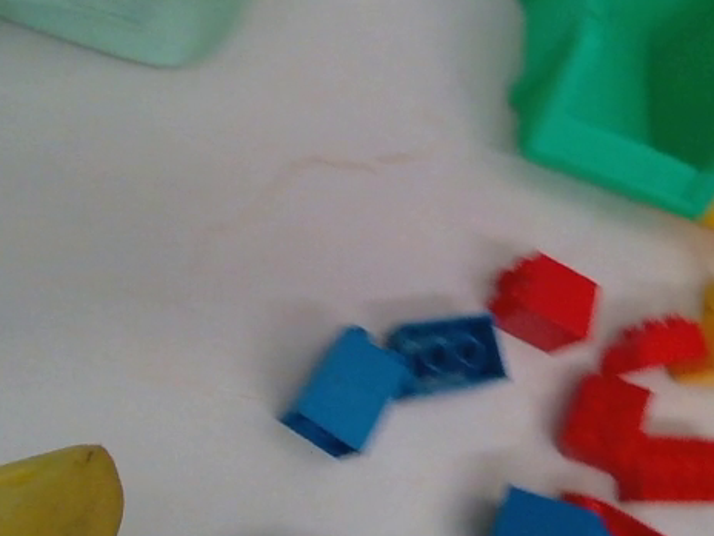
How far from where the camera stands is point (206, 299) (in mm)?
260

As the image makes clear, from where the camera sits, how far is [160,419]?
9.38 inches

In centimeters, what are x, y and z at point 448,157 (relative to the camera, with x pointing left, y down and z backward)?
(-5.0, -6.0, -32.8)

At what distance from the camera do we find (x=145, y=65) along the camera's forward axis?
0.29 m

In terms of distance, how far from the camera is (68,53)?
10.96 inches

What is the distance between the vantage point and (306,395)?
22.7 cm

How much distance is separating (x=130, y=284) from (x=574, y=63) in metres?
0.23

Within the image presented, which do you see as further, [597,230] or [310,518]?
[597,230]

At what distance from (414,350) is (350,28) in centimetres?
18.9

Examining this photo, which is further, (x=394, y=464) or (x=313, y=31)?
(x=313, y=31)

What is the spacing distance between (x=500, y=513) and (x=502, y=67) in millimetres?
259

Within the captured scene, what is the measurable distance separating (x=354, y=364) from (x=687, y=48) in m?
0.31

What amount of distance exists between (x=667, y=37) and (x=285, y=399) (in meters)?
0.35

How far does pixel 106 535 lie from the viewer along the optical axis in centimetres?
9.7

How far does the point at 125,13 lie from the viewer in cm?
25.7

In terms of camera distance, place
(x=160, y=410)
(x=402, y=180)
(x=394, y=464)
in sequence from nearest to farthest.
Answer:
(x=160, y=410), (x=394, y=464), (x=402, y=180)

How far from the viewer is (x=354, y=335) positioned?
9.49 inches

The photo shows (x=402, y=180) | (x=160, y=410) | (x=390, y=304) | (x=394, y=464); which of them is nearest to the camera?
(x=160, y=410)

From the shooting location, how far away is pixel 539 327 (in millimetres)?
284

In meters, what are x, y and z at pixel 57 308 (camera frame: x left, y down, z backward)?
(0.114, 0.015, -0.241)

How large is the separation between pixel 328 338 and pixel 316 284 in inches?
1.00

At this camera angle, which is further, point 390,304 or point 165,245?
point 390,304

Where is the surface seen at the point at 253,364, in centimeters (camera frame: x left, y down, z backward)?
(4.3, 4.0, -25.6)
